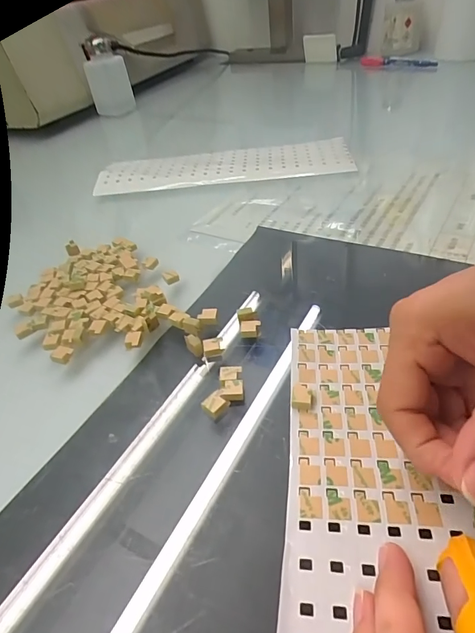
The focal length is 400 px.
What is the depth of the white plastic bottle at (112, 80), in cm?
64.7
